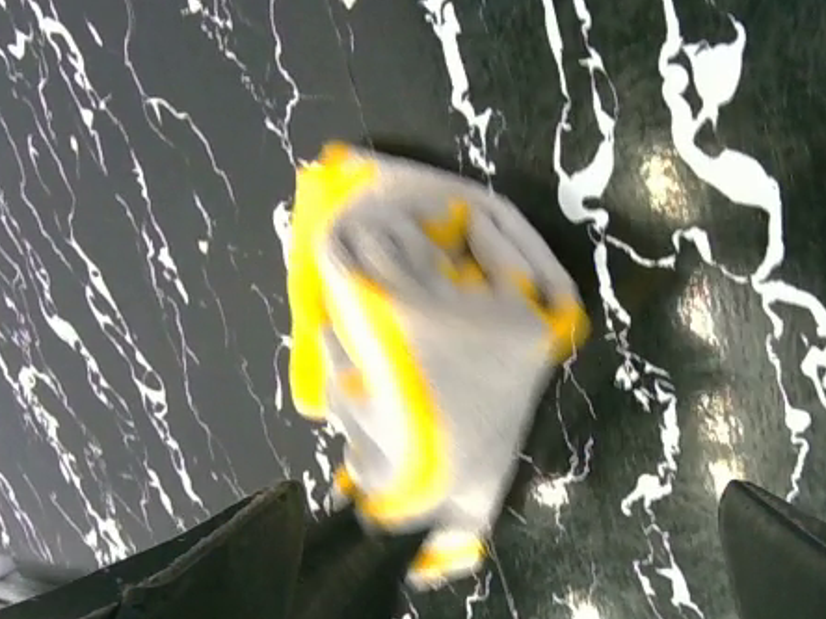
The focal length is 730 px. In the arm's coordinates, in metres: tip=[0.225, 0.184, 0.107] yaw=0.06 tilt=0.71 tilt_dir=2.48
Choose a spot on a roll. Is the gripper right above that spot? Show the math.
Roll: pixel (421, 359)
Going straight down, the gripper lands at: (682, 359)
Offset right in the picture ≈ -0.054 m
Offset up in the picture ≈ 0.008 m
Picture right, in the arm's axes = (cos(yaw), sin(yaw)) = (cos(0.06), sin(0.06)) = (0.998, 0.060)
Picture up, in the arm's axes = (-sin(yaw), cos(yaw)) = (-0.060, 0.998)
Move = offset right × picture right + offset up × picture up = -0.054 × (0.998, 0.060) + 0.008 × (-0.060, 0.998) = (-0.054, 0.005) m
Goal = tip + move = (0.225, 0.184) + (-0.054, 0.005) = (0.171, 0.189) m
Length of the move = √((-0.054)² + 0.005²) = 0.054 m
Lined up (within 0.02 m)? 0.054 ≥ 0.02, so no
